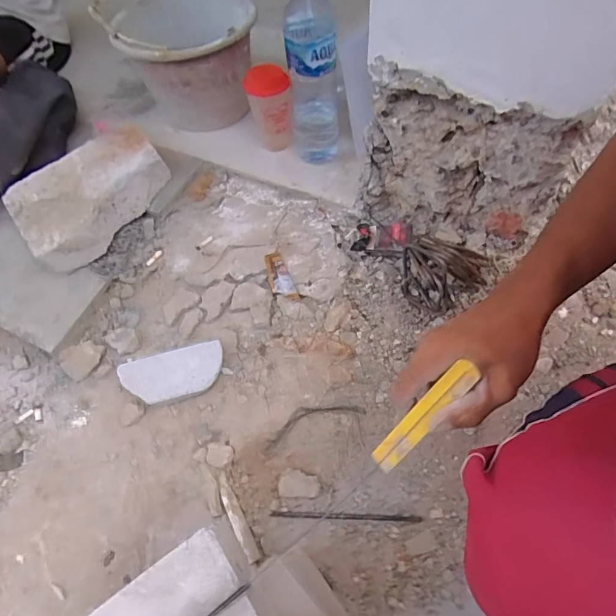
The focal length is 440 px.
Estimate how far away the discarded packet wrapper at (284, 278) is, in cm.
77.1
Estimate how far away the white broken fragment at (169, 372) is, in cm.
69.4
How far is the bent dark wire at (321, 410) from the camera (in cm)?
66.1
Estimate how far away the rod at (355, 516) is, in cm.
60.8
